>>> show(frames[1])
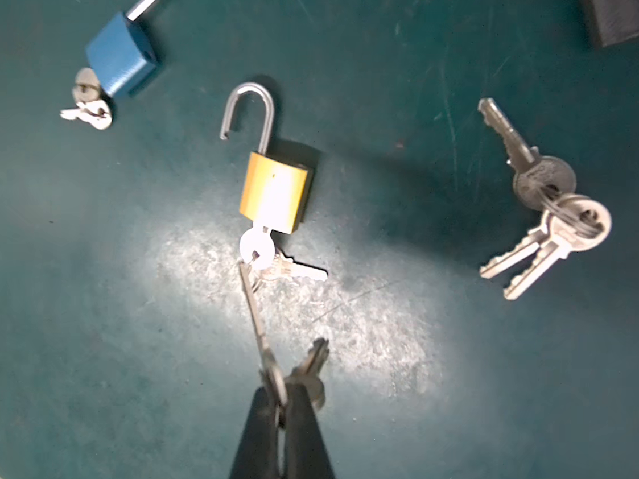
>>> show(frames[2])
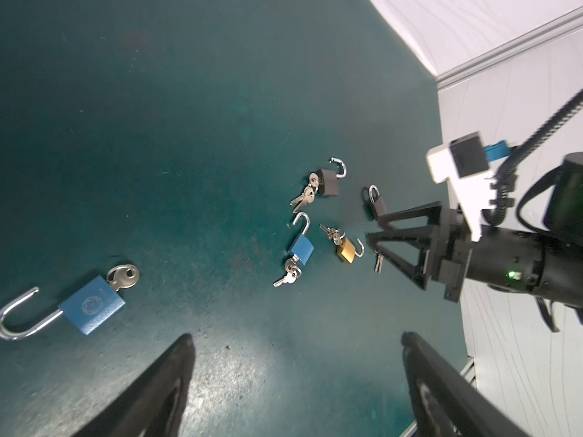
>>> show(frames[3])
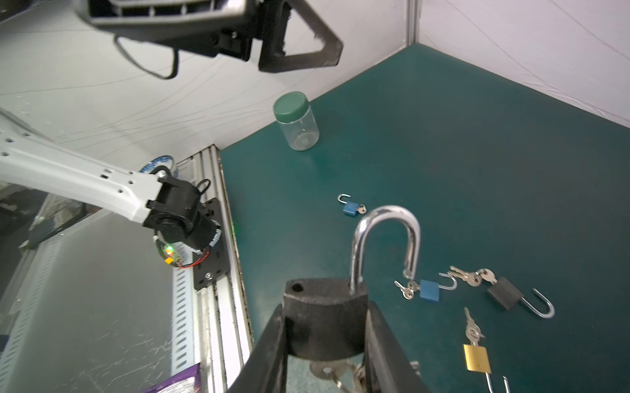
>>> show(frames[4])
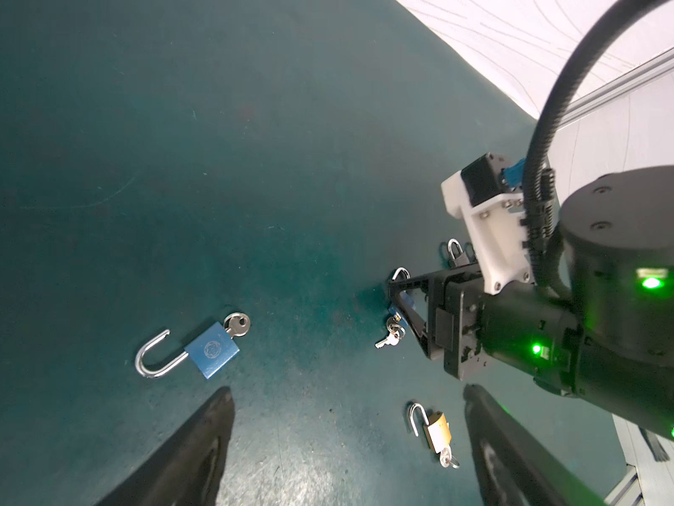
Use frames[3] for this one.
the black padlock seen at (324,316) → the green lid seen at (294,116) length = 45.6 cm
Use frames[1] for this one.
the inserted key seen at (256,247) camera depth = 15.7 cm
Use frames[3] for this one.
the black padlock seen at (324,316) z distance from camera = 8.1 cm
